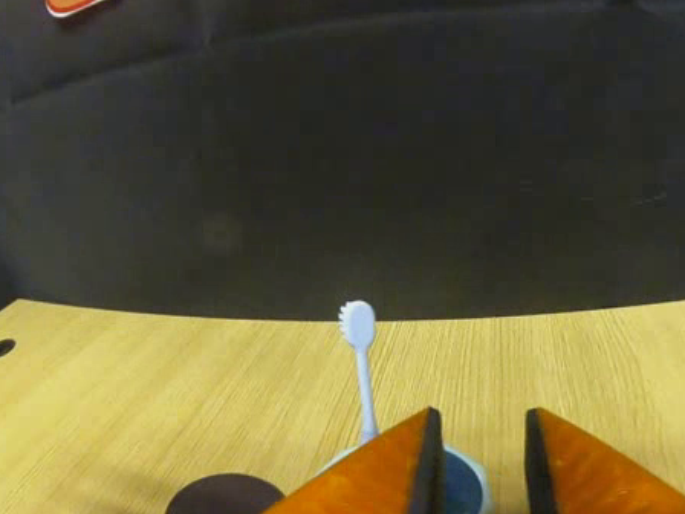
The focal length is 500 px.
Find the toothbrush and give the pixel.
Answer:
(360, 364)

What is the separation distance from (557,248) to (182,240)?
338 mm

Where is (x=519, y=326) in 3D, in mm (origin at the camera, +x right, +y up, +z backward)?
(148, -70, -399)

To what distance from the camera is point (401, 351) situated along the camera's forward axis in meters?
0.409

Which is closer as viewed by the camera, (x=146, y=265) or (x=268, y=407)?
(x=268, y=407)

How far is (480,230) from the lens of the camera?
0.365 meters

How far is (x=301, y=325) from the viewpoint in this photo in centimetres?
47.7

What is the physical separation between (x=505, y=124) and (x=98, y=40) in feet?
1.169

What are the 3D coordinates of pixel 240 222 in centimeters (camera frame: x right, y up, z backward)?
(-9.0, 3.2, -42.4)

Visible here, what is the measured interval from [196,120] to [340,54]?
138 millimetres

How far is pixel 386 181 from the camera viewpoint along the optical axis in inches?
14.21

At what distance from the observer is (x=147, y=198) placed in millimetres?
439

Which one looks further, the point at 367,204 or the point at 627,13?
the point at 367,204

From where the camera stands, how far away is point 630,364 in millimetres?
315

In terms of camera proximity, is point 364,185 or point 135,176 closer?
point 364,185

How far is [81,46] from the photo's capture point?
1.194ft

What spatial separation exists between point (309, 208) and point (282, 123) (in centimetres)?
8.2

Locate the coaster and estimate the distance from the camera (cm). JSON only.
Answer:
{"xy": [224, 500], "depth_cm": 28.4}

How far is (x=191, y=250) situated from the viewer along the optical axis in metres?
0.463
